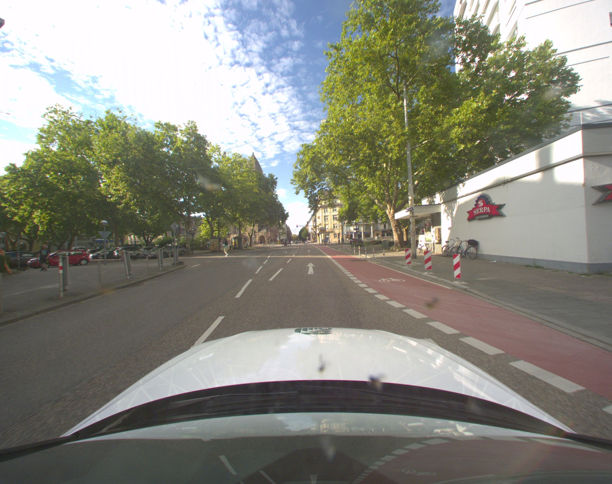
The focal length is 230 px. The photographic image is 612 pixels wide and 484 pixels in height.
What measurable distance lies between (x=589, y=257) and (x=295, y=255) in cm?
1858

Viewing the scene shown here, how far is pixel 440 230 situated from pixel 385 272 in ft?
28.1

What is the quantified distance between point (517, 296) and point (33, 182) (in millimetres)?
44750

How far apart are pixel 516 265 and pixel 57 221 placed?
189 feet

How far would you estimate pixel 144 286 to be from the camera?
849 centimetres

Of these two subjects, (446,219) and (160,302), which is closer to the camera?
(160,302)

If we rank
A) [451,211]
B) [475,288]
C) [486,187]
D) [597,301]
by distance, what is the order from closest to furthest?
1. [597,301]
2. [475,288]
3. [486,187]
4. [451,211]

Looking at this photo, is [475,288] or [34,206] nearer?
[475,288]

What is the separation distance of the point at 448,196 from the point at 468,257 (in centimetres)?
468

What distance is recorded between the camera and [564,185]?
7.48 metres

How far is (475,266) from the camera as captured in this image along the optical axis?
9.99 m

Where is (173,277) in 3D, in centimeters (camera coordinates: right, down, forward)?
(-630, 167, 1057)

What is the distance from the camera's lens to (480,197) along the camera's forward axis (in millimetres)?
11502

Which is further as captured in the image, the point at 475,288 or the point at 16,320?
the point at 475,288

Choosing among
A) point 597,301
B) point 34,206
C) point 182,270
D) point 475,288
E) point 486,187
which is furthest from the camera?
point 34,206

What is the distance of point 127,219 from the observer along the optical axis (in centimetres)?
4365

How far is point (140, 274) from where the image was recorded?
11.4 m

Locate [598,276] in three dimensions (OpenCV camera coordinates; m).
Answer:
(8.34, 1.03, 6.62)

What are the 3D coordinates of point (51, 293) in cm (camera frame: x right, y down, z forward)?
(-815, 163, 721)

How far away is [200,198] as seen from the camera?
29923 millimetres

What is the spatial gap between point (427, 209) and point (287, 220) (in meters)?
53.8

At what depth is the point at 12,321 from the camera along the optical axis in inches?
188

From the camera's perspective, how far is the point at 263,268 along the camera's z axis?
478 inches
